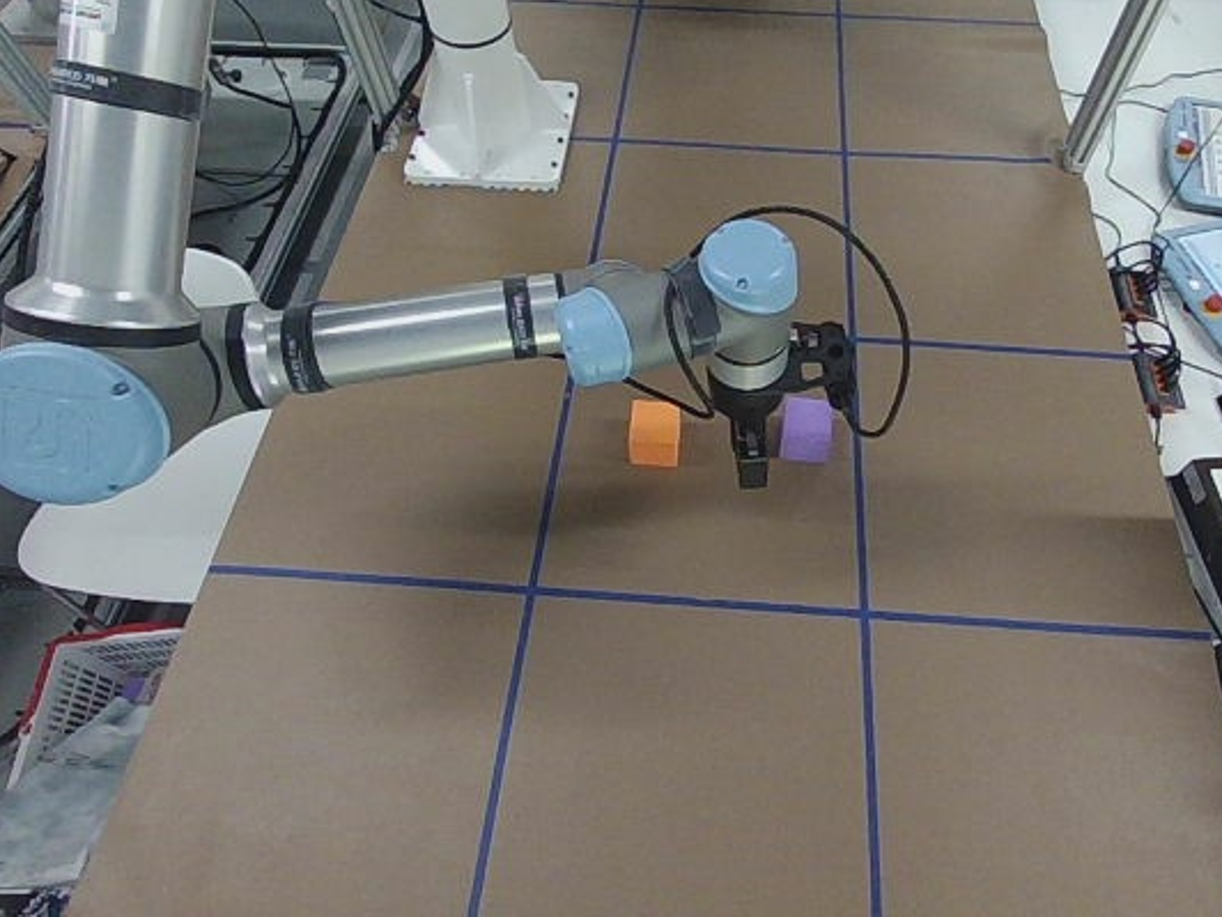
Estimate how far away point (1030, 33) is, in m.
1.64
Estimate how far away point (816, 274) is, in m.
1.29
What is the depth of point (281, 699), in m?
0.95
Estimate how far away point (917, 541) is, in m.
1.05
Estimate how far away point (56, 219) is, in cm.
55.5
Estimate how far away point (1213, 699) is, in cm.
94.6
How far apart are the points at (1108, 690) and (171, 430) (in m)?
0.96
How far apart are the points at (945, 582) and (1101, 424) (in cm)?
33.3
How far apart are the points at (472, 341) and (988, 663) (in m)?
0.68
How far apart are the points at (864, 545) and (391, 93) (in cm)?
104.1
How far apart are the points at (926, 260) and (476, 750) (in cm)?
92.0
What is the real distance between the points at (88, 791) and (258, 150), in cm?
172.4
